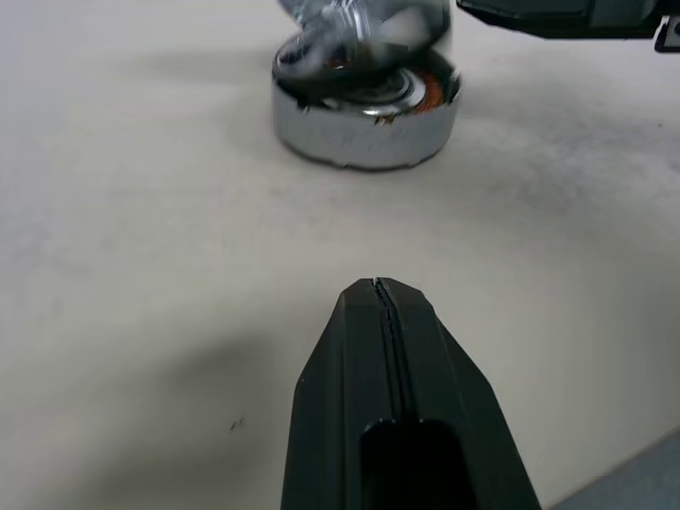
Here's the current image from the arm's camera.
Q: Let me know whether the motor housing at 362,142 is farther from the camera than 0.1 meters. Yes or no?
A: Yes.
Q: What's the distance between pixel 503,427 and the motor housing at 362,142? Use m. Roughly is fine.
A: 0.14 meters.
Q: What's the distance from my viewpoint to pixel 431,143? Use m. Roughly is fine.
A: 0.19 meters.
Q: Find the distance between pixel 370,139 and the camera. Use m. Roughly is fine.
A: 0.18 meters.
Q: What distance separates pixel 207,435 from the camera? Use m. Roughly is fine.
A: 0.11 meters.
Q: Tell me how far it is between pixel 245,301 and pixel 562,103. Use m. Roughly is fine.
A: 0.23 meters.
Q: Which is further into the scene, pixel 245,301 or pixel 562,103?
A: Pixel 562,103.
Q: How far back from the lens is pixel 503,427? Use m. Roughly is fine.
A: 0.06 meters.
